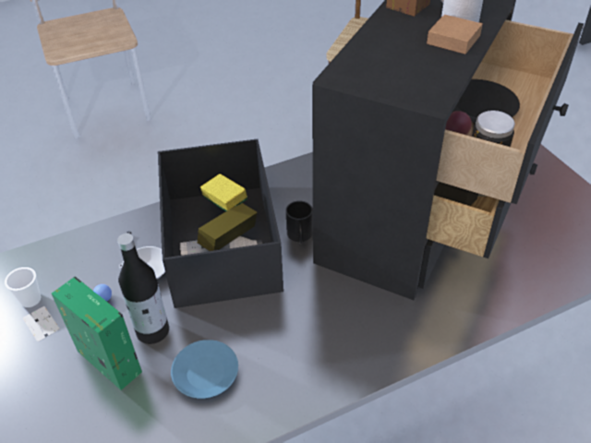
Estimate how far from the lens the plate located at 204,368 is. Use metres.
1.40

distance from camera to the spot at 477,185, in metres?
1.25

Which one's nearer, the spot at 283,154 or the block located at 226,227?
block located at 226,227

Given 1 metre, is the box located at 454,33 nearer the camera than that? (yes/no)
no

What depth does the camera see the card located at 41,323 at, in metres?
1.50

